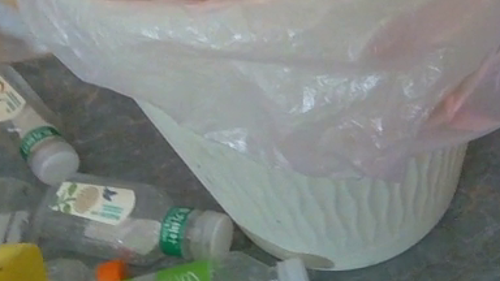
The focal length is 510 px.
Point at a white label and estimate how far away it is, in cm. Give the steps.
Location: (108, 204)
Edges: (91, 218), (95, 185)
Span in the image = sqrt((95 - 91)**2 + (218 - 185)**2) = 33 px
Physical span ~ 2.8 cm
Depth = focal length * physical span / span in the image = 510 * 2.8 / 33 = 43.3 cm
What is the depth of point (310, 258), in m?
0.378
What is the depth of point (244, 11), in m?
0.160
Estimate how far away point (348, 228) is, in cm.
33.2
